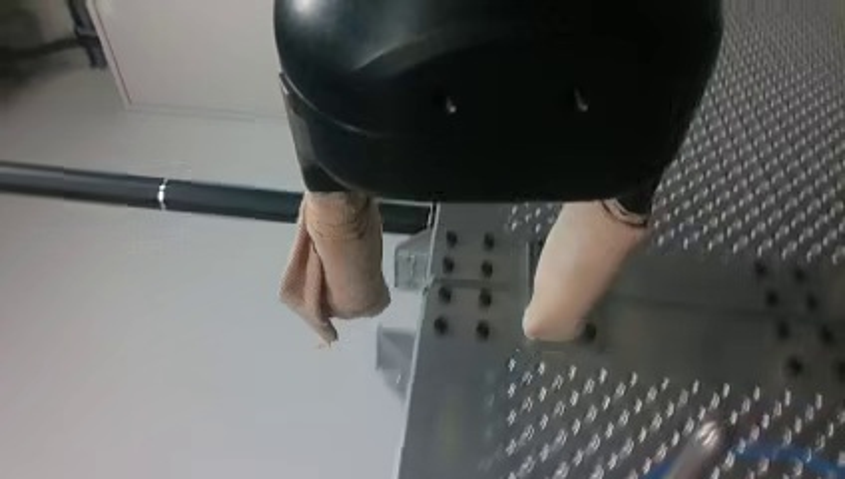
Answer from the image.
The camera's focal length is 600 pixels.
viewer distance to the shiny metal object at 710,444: 20 cm
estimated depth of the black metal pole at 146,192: 56 cm
